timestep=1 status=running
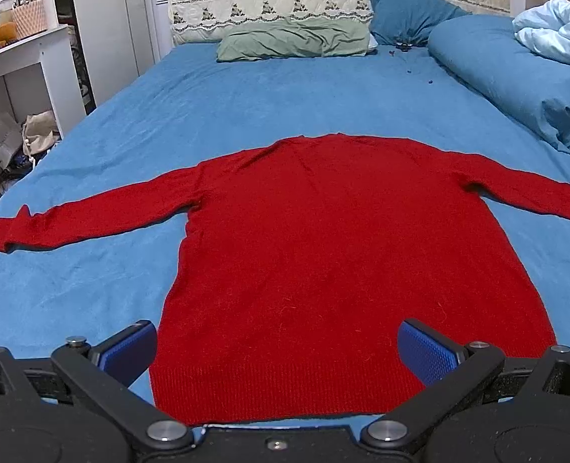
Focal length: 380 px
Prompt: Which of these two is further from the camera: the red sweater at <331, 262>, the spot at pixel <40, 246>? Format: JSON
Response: {"value": "spot at pixel <40, 246>"}

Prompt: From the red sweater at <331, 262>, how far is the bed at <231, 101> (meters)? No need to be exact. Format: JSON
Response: {"value_m": 0.74}

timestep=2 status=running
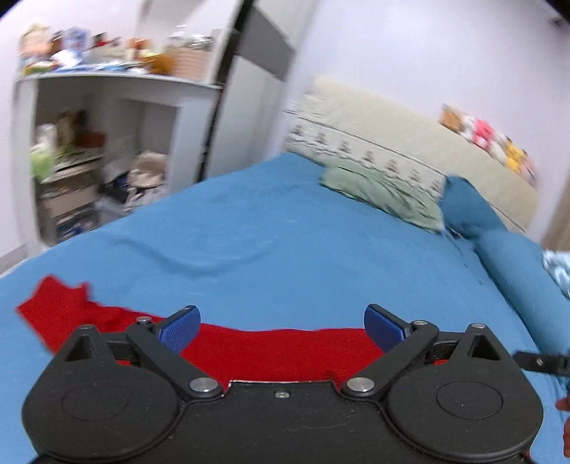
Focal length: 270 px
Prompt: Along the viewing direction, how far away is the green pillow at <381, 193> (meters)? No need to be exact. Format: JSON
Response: {"value_m": 1.15}

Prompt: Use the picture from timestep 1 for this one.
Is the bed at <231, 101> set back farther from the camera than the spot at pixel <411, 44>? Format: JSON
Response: {"value": false}

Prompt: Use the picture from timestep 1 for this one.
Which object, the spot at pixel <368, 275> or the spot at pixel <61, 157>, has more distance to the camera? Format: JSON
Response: {"value": "spot at pixel <61, 157>"}

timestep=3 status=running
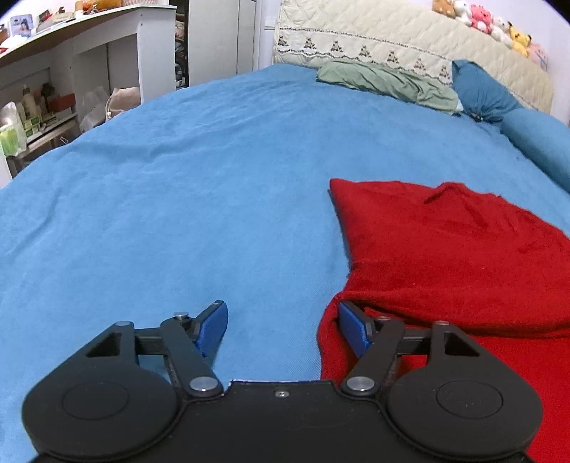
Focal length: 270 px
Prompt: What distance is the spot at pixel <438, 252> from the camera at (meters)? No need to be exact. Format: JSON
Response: {"value_m": 0.17}

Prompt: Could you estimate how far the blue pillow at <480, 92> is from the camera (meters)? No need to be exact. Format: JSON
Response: {"value_m": 0.89}

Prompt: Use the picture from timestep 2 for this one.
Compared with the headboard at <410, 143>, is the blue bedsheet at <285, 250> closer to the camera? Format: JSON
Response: {"value": true}

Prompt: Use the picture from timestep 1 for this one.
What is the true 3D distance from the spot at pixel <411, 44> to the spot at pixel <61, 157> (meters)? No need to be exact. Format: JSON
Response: {"value_m": 1.47}

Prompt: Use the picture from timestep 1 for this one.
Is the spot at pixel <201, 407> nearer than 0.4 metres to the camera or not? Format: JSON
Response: {"value": true}

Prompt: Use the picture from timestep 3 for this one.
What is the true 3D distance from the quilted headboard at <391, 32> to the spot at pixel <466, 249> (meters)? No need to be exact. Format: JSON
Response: {"value_m": 1.44}

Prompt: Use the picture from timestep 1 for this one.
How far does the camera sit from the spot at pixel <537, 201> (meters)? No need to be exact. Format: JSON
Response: {"value_m": 0.38}

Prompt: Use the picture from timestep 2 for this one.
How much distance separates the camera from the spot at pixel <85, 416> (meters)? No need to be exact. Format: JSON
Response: {"value_m": 0.04}

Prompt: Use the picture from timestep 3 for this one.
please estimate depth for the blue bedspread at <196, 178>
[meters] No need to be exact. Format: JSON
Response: {"value_m": 0.24}

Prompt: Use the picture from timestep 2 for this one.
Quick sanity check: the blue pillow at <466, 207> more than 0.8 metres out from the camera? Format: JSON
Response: {"value": true}

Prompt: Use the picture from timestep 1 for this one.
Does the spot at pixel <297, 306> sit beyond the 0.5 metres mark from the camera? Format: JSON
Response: {"value": false}

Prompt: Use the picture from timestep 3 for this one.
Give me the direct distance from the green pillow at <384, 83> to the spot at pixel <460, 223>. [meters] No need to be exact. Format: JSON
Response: {"value_m": 0.92}

